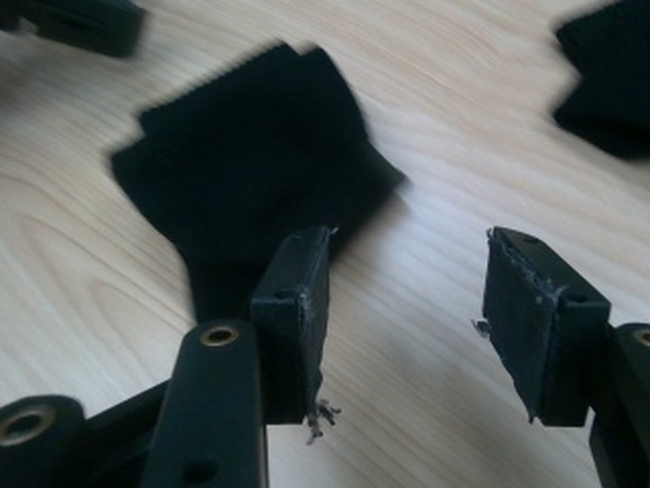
depth at pixel (63, 25) ... 0.191 m
pixel (118, 255) or pixel (571, 373) in front ... pixel (571, 373)
depth to pixel (281, 161) ... 0.165 m
dist pixel (118, 255) to pixel (281, 161) ... 0.070 m
range to pixel (340, 224) ... 0.157 m
